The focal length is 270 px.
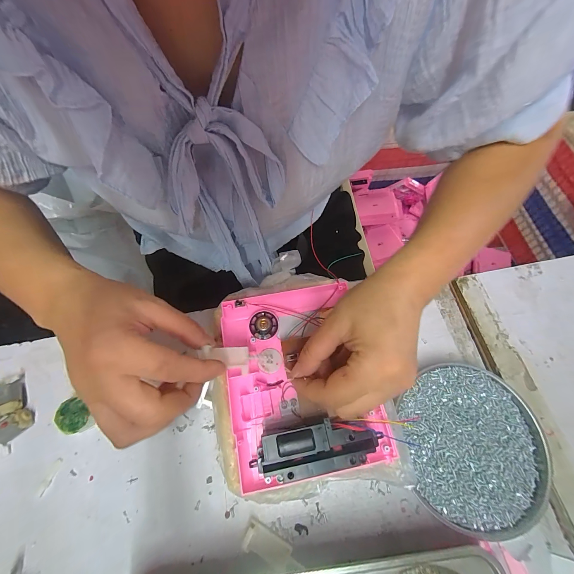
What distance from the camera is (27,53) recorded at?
133mm

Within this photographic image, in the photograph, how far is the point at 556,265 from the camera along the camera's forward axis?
32.3 centimetres

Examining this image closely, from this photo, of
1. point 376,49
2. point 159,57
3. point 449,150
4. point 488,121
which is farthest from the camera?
point 449,150

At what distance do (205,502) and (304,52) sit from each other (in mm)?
358

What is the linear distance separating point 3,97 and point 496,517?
0.473m

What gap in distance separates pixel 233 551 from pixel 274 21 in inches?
15.15

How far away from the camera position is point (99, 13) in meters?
0.133

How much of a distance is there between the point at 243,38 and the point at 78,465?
37.0cm

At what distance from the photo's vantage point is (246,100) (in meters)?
0.181

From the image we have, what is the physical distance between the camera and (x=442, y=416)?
25.7cm

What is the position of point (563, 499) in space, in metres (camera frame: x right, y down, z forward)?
(0.245, 0.188, 0.235)

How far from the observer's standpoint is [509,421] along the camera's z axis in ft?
0.828

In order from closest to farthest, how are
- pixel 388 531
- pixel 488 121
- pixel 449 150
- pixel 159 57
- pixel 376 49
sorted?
1. pixel 159 57
2. pixel 376 49
3. pixel 488 121
4. pixel 388 531
5. pixel 449 150

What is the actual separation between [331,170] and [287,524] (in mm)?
325

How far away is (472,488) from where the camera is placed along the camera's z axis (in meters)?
0.233

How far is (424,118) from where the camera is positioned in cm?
22.6

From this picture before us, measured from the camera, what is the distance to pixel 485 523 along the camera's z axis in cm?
22.0

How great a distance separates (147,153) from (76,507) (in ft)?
1.016

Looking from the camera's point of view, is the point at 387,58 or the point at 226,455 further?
the point at 226,455

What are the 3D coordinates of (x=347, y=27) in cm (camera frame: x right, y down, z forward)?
(3.6, -15.6, 15.9)

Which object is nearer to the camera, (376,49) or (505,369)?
(376,49)

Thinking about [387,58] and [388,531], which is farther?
[388,531]

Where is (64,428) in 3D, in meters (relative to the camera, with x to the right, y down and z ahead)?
(-0.208, 0.132, 0.248)
